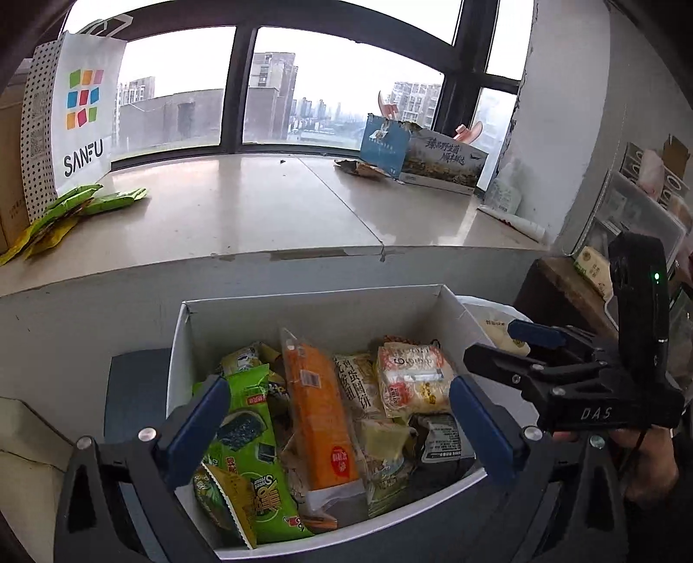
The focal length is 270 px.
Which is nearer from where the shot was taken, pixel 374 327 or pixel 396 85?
pixel 374 327

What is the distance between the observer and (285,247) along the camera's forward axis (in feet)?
0.933

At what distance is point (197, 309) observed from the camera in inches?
8.39

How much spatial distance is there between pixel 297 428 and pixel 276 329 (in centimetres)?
10.4

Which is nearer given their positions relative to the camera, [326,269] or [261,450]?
[261,450]

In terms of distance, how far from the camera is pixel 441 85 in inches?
26.60

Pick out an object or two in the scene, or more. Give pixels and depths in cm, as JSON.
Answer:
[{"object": "white box", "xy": [302, 312], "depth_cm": 25.5}, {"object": "snacks", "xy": [320, 415], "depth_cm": 19.6}]

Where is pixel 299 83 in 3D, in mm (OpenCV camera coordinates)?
(-122, -622, 571)

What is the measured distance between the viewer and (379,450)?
8.25 inches

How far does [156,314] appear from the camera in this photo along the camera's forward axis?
0.841ft

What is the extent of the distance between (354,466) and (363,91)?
91.7 cm

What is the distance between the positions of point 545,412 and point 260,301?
0.744 feet

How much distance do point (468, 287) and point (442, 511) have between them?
1.260ft

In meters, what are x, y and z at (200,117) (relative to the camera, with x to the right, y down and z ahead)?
(-0.393, -0.510, 0.536)

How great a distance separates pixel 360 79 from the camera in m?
0.613

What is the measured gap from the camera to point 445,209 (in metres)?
0.518

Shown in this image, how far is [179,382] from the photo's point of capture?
0.167m

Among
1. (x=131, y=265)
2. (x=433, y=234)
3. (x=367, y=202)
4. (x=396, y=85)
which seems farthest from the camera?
(x=396, y=85)
